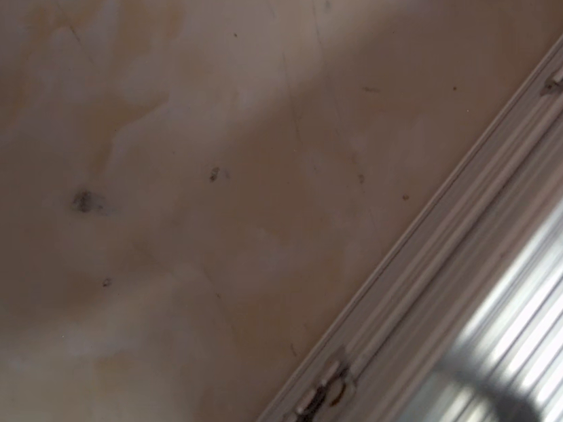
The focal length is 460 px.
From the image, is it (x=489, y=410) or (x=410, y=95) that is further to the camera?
(x=410, y=95)

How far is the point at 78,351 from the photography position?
0.14 meters

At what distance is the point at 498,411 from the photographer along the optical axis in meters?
0.09

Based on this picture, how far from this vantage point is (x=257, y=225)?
0.14 meters

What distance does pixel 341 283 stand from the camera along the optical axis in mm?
143

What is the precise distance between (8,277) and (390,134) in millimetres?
111

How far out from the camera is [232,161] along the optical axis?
0.14m

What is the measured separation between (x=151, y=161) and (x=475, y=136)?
9.7 centimetres

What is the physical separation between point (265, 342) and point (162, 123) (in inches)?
2.63

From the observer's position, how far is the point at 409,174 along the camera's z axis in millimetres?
139

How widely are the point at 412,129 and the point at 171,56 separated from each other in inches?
2.82

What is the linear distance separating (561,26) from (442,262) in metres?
0.10

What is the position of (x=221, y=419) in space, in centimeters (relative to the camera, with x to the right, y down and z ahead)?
(-1.6, 5.9, 14.8)

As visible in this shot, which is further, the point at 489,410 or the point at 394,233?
the point at 394,233

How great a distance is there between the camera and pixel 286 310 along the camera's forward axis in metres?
0.14

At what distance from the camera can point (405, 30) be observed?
0.13 m

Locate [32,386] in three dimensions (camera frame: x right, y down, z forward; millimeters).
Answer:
(-65, 45, 146)

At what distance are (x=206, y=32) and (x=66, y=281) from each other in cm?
7.5

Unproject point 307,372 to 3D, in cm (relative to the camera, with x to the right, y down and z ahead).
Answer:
(0.9, 4.4, 13.8)

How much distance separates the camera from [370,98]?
136 millimetres

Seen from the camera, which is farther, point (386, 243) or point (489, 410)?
point (386, 243)
